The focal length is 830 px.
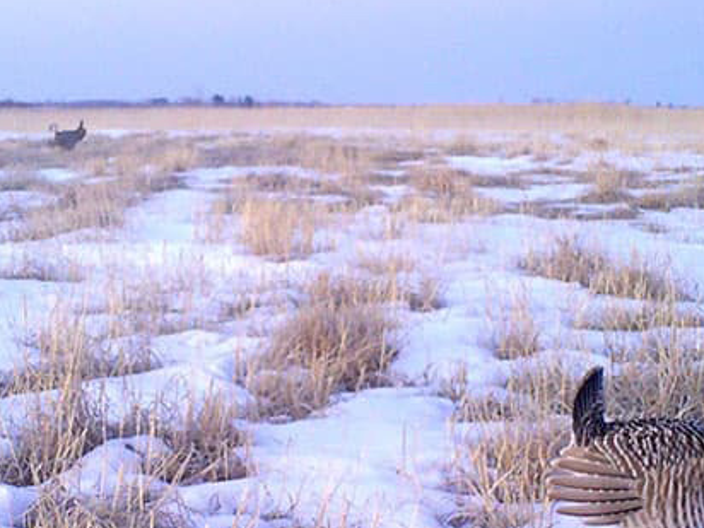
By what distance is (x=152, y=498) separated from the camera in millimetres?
3270

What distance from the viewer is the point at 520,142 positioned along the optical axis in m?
22.2

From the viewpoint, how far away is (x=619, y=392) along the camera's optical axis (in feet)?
14.0

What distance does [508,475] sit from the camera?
3.36 meters

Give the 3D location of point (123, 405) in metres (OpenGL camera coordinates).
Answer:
(-1.12, -0.69, -4.07)

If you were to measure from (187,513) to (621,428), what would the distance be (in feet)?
5.36

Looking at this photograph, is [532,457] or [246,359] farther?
[246,359]

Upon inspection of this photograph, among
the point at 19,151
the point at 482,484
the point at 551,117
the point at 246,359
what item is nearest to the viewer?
the point at 482,484

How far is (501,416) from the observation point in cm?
401

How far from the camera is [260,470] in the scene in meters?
3.60

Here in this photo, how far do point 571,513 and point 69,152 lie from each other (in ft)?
60.1

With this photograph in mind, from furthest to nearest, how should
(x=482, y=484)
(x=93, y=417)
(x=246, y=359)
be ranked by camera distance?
1. (x=246, y=359)
2. (x=93, y=417)
3. (x=482, y=484)

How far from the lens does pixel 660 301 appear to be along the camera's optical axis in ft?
19.4

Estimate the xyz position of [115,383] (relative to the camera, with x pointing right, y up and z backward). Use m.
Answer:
(-1.31, -0.66, -4.58)

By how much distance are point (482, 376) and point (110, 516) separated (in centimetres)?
242

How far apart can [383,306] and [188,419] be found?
223 cm

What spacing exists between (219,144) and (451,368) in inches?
710

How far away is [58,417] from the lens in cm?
369

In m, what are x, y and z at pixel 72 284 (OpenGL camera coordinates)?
(-2.34, -0.17, -6.95)

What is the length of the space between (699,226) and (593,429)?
7548 mm

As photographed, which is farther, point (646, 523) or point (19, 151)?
point (19, 151)

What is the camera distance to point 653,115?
36007 mm

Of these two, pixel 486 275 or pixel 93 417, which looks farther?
pixel 486 275
